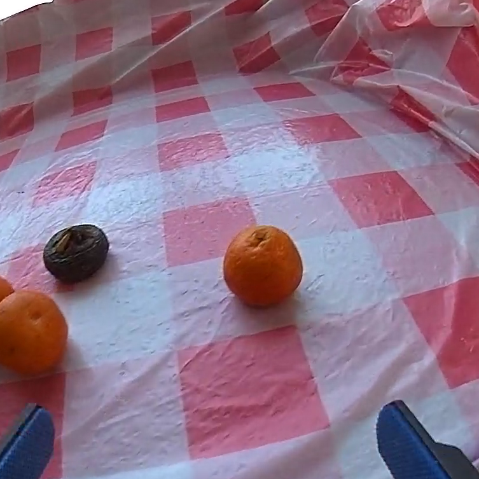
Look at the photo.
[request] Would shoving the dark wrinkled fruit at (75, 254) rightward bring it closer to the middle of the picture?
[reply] Yes.
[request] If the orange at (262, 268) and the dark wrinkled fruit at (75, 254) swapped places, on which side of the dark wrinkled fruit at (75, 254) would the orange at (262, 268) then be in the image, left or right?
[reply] Left.
